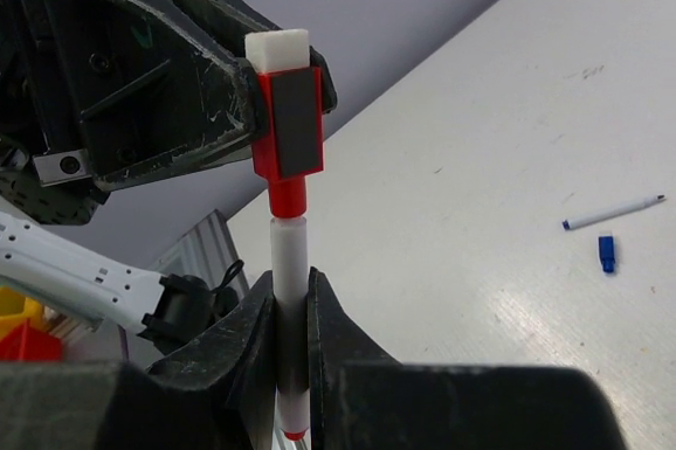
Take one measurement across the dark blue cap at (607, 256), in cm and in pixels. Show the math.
True size ≈ 3.7 cm
Edge pixels: (606, 235), (608, 273)
Size in the image = sqrt((608 - 606)^2 + (273 - 235)^2) = 38 px
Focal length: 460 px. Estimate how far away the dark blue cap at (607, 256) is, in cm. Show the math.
Distance = focal length * true size / size in the image = 460 * 3.7 / 38 = 44.8 cm
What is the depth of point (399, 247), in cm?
57.2
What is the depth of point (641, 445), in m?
0.341
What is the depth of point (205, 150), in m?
0.115
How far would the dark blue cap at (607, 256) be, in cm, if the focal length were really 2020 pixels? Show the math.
Distance = focal length * true size / size in the image = 2020 * 3.7 / 38 = 196.7 cm
